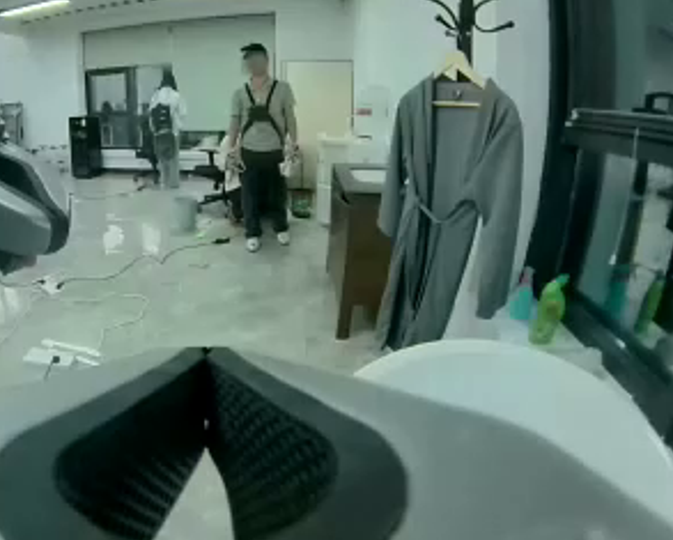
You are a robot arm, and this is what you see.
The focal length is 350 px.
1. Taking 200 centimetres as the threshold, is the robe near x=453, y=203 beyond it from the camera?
No.
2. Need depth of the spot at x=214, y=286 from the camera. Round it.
Estimated at 211 centimetres.
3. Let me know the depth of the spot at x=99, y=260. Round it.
The camera is 212 centimetres from the spot at x=99, y=260.
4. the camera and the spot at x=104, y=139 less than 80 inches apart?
No.
